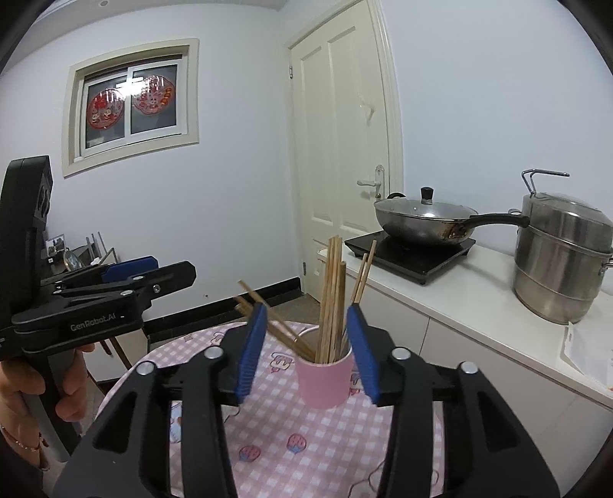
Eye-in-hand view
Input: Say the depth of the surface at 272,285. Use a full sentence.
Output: Looking through the camera, the surface at 272,285 is about 192.6 centimetres away.
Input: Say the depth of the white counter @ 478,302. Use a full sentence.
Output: Looking through the camera, the white counter @ 478,302 is about 39.1 centimetres away.
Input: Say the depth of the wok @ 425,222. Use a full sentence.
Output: Looking through the camera, the wok @ 425,222 is about 50.9 centimetres away.
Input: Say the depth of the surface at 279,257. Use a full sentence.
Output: Looking through the camera, the surface at 279,257 is about 189.1 centimetres away.
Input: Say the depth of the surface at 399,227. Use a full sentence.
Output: Looking through the camera, the surface at 399,227 is about 57.5 centimetres away.
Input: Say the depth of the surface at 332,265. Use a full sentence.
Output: Looking through the camera, the surface at 332,265 is about 34.3 centimetres away.
